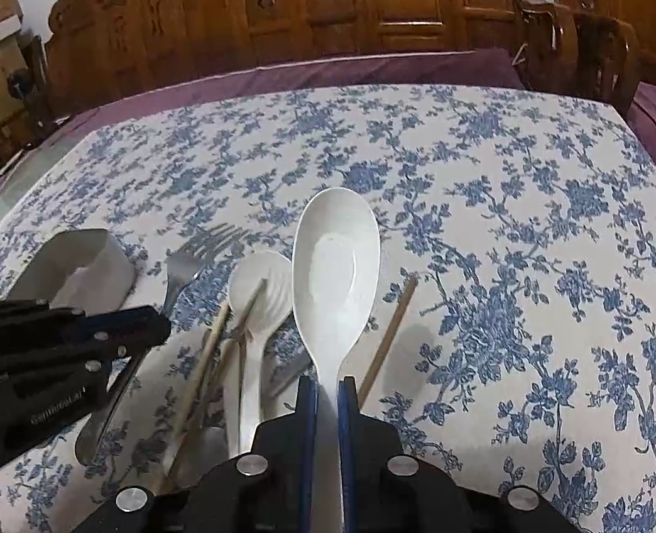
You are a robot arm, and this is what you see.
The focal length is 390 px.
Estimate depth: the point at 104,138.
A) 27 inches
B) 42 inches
A
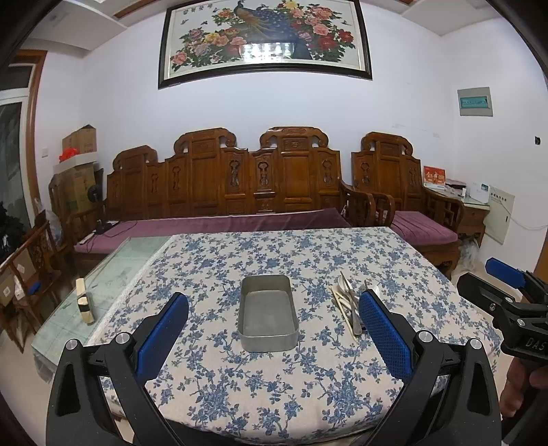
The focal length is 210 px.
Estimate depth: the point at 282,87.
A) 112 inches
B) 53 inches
B
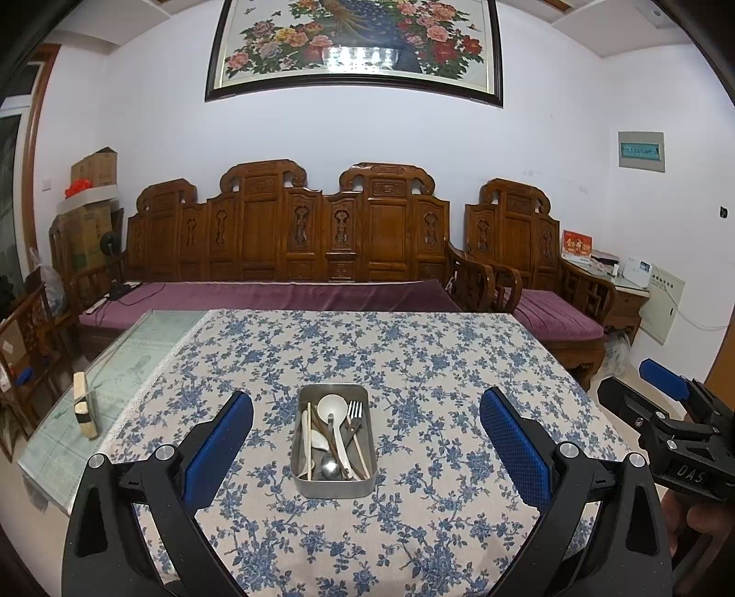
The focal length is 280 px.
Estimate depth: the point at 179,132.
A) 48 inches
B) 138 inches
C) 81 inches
A
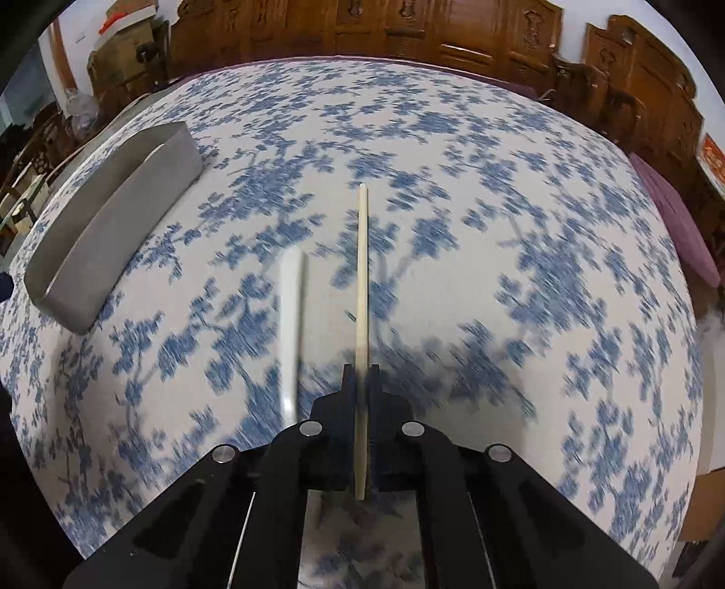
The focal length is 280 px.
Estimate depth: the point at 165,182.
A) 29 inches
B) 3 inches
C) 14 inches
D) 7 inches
D
